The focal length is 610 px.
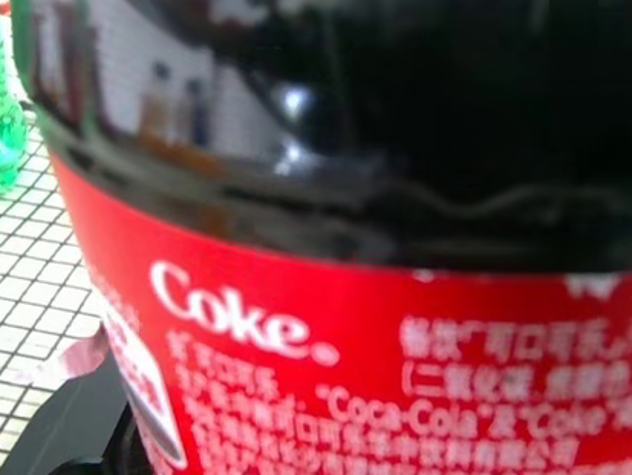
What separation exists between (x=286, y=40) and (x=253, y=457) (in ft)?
0.12

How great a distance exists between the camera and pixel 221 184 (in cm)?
4.1

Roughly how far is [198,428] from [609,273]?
3.7 centimetres

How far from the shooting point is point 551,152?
36 mm

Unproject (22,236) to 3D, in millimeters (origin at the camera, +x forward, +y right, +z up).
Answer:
(291, -137, 0)

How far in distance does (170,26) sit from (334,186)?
0.01 meters

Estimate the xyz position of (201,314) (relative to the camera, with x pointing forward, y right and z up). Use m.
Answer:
(0.047, -0.009, -0.006)

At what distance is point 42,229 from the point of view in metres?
0.30

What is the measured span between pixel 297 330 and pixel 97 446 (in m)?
0.03

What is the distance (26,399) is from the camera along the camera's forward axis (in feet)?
0.74

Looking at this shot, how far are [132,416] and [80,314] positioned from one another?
0.21 meters

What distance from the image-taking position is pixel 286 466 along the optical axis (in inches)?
2.04

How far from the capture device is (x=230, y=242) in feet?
0.14

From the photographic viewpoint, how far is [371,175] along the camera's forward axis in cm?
3.8

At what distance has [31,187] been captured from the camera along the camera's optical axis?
1.050 ft

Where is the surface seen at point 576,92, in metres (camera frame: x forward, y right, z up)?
(0.035, 0.015, 0.009)

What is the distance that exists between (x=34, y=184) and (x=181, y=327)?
1.004 ft

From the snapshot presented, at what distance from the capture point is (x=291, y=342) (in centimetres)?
4.5
